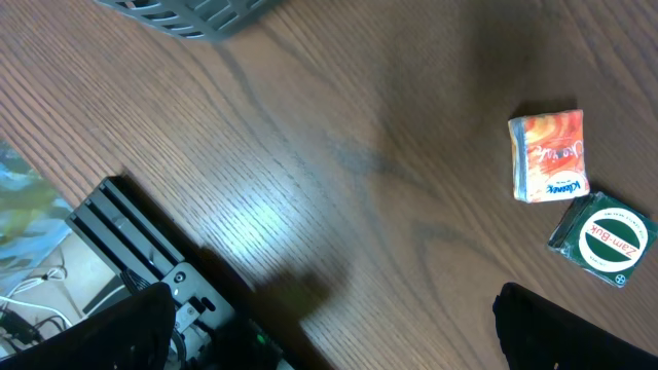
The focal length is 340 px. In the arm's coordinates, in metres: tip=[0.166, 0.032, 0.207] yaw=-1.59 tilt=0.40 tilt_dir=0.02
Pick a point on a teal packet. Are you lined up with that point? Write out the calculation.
Teal packet: pixel (604, 235)
Going straight down, the gripper lands at: (333, 210)
Error right in the image: about 0.231 m
Error up in the image: about -0.016 m
Image right, in the arm's axes = (cos(yaw), sin(yaw)) = (cos(-1.59), sin(-1.59)) = (-0.019, -1.000)
Image up, in the arm's axes = (-sin(yaw), cos(yaw)) = (1.000, -0.019)
Move = error right * image right + error up * image up = 0.231 * (-0.019, -1.000) + (-0.016) * (1.000, -0.019) = (-0.020, -0.231) m
Target = tip + move = (0.166, 0.032) + (-0.020, -0.231) = (0.146, -0.199) m
Length of the move = sqrt((-0.020)^2 + (-0.231)^2) = 0.232 m
Lined up (within 0.02 m)? 0.232 >= 0.02, so no
